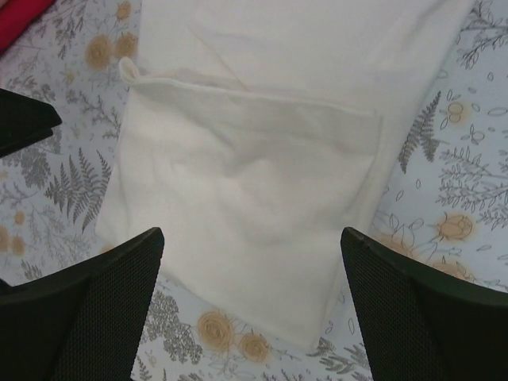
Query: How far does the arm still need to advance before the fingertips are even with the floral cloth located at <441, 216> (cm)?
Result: 5.0 centimeters
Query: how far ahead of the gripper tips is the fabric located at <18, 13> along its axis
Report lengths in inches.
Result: 12.8 inches
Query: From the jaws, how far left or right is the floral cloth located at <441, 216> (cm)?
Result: 13.6 centimeters to the right
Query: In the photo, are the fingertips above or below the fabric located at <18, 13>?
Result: below
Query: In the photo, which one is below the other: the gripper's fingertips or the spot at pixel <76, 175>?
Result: the gripper's fingertips
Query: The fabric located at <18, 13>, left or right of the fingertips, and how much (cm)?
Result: 28.5 centimeters to the left
